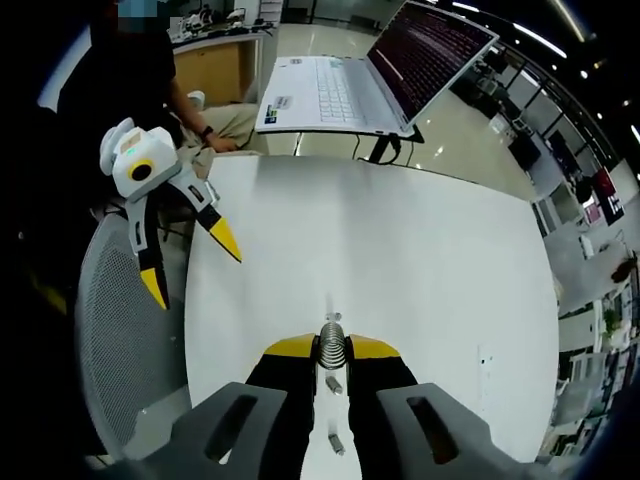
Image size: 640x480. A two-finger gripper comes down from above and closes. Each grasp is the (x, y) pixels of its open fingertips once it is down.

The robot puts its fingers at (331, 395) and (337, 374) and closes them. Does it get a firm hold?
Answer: Yes

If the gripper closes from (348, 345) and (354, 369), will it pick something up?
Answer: No

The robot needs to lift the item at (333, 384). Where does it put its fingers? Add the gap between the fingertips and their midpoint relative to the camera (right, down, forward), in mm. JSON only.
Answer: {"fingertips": [[323, 392], [344, 378]], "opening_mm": 37, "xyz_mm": [8, 207, 260]}

